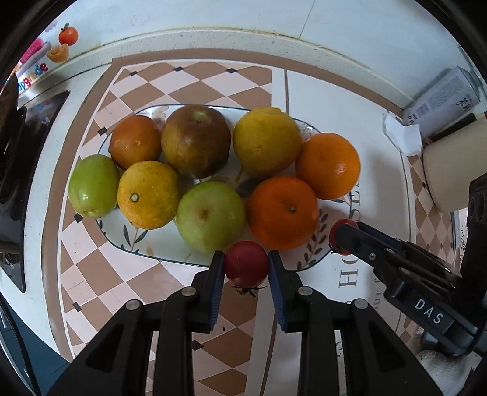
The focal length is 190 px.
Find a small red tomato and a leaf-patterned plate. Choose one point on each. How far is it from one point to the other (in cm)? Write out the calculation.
Small red tomato: pixel (246, 266), depth ≈ 11.1 cm
Leaf-patterned plate: pixel (158, 253), depth ≈ 15.0 cm
Difference in the image plane ≈ 7.8 cm
Depth difference = 15.0 - 11.1 = 3.9 cm
Distance = √(difference in the image plane² + depth difference²) = √(7.8² + 3.9²) = 8.7 cm
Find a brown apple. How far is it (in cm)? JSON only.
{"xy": [196, 141], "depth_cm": 13.5}
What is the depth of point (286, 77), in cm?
23.6
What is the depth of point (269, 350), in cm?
16.8
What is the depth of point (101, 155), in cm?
12.7
